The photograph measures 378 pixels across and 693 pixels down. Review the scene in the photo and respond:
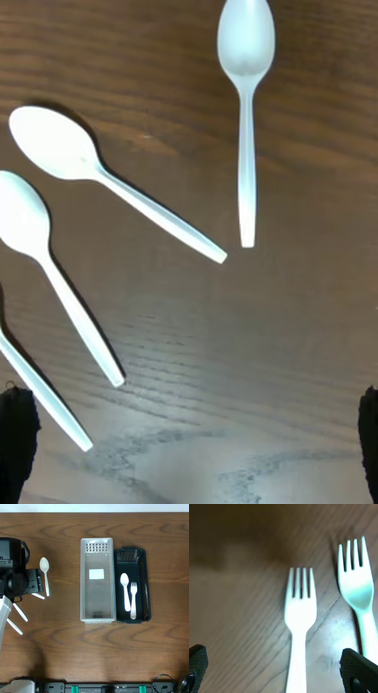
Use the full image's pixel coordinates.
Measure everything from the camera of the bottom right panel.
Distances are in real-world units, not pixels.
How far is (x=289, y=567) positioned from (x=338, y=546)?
4.1 centimetres

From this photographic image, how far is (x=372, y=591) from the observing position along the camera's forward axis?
14.2cm

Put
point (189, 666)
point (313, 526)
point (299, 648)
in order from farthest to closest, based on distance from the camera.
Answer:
point (299, 648), point (313, 526), point (189, 666)

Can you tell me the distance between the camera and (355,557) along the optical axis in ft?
0.440

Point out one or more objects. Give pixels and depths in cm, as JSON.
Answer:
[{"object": "outer fork", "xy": [360, 594], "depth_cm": 14.2}]

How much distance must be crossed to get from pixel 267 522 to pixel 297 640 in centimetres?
10.5

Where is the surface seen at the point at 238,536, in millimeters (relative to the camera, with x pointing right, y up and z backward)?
(-36, 49, -133)

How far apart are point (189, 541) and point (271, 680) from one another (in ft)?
0.501

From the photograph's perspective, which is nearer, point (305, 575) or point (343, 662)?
point (343, 662)

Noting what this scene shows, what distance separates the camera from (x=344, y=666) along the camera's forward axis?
0.093m

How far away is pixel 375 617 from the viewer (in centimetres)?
15.2

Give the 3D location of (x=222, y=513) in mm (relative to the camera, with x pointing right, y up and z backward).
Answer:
(-47, 66, -128)

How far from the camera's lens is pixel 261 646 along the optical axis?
0.164 m

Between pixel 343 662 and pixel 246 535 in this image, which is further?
pixel 246 535

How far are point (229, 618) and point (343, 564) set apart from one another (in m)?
0.109

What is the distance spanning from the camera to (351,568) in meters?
0.138

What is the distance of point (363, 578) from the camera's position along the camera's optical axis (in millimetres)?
138

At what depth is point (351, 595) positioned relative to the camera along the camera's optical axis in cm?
14.3
